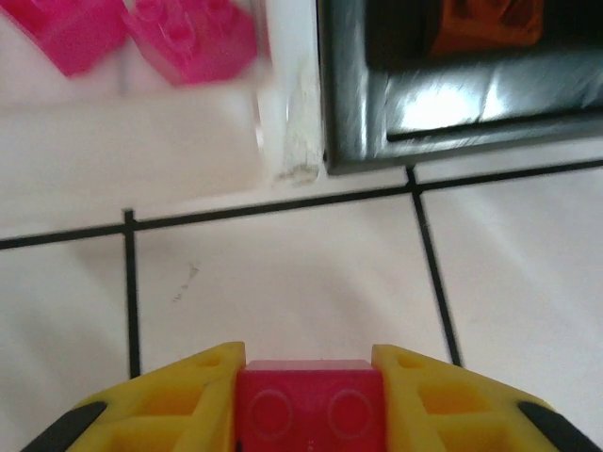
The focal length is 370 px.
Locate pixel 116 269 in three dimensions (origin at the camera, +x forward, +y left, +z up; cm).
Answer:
(12.2, 6.0, -1.4)

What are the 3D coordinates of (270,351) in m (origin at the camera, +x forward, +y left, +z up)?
(0.117, 0.009, -0.039)

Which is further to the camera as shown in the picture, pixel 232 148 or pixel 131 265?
pixel 131 265

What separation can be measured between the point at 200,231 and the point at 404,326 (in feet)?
0.244

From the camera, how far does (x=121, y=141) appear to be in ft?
0.297

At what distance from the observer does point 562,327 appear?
121 millimetres

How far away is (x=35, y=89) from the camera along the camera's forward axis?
13.5 centimetres

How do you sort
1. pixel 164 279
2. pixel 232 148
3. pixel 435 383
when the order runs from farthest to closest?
1. pixel 164 279
2. pixel 232 148
3. pixel 435 383

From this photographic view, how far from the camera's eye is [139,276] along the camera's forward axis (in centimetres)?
12.2

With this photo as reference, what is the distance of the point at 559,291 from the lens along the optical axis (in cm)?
12.4

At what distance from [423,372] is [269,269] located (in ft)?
0.201

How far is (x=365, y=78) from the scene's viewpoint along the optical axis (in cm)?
8.8

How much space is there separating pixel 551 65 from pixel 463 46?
0.115 feet

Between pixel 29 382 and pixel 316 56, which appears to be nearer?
pixel 316 56

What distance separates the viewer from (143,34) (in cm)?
12.2

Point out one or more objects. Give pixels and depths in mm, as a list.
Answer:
- magenta pink lego (309, 408): 76 mm

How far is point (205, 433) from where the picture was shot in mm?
60

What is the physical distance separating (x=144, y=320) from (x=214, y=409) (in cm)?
6.3
